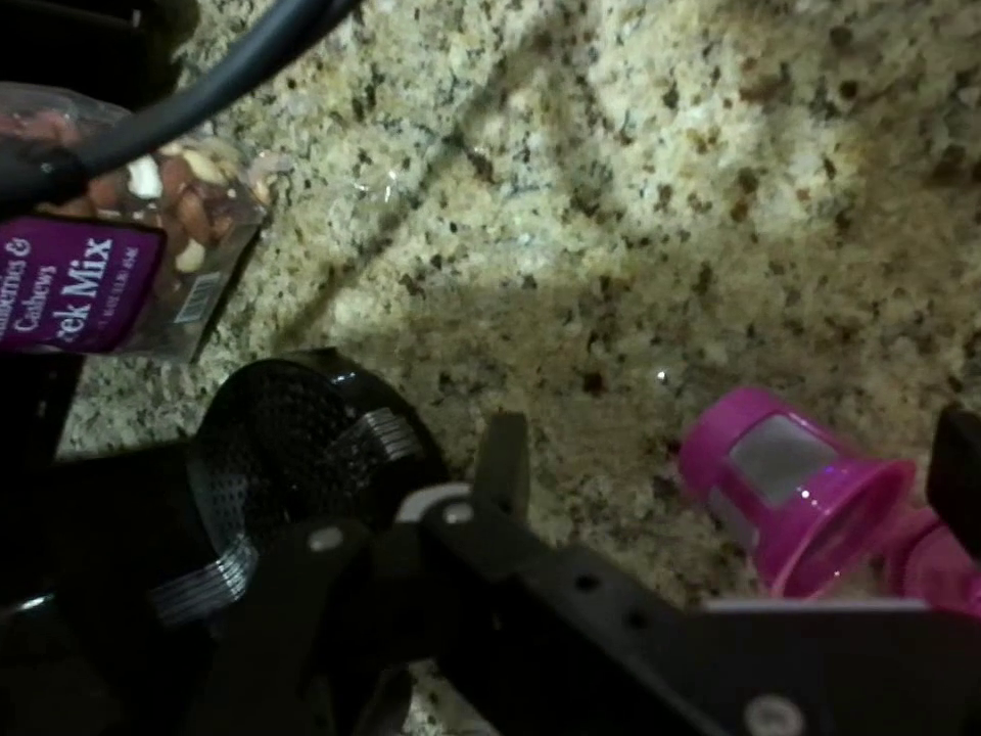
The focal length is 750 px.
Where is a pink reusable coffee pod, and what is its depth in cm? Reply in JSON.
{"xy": [804, 499], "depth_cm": 17.5}
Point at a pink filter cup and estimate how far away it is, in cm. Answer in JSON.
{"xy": [931, 570], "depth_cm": 20.3}
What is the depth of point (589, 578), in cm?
9.3
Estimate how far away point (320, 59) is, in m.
0.288
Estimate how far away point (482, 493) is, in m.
0.124
